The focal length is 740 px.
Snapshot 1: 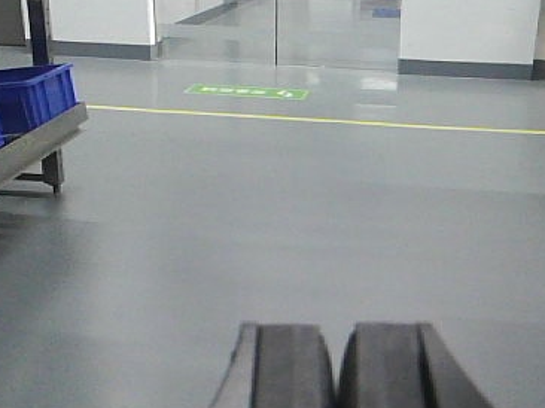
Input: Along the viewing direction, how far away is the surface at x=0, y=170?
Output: 7.1 ft
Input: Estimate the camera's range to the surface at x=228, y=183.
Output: 9.8 ft
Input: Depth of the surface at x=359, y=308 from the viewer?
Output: 6.7 ft
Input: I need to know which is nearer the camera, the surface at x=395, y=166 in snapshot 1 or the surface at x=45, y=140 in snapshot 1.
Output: the surface at x=45, y=140 in snapshot 1
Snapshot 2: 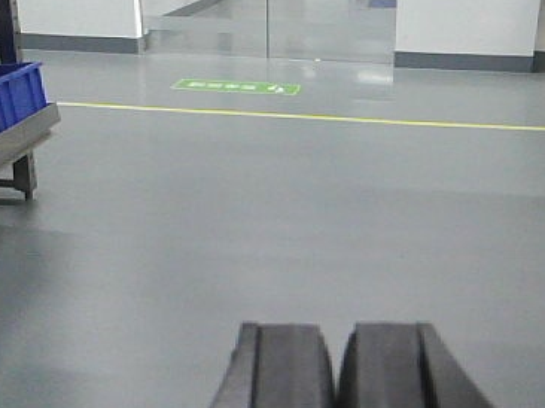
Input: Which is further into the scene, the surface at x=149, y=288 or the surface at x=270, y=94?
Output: the surface at x=270, y=94
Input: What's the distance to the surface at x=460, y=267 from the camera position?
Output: 7.2 ft
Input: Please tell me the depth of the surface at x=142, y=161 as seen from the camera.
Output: 10.2 ft
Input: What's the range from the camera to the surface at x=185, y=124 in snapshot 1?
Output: 12.6 ft
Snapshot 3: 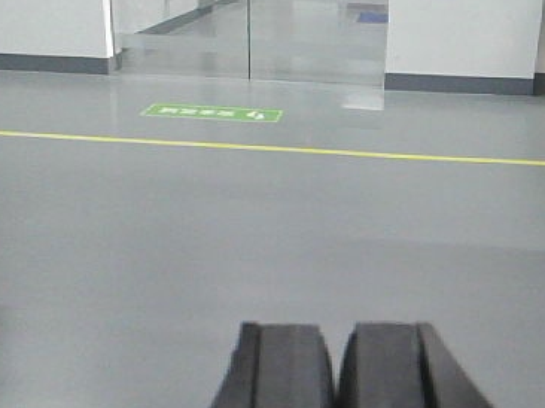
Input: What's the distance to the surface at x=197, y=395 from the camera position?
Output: 5.5 ft
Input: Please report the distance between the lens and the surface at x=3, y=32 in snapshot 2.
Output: 8.2 ft
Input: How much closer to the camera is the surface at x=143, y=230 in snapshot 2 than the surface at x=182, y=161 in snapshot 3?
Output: 2.6 ft
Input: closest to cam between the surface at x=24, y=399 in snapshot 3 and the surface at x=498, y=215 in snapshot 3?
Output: the surface at x=24, y=399 in snapshot 3
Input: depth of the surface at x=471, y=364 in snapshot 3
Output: 5.8 ft
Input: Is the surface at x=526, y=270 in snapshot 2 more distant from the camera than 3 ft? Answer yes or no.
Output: yes
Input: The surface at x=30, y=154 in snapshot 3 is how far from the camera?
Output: 11.0 ft
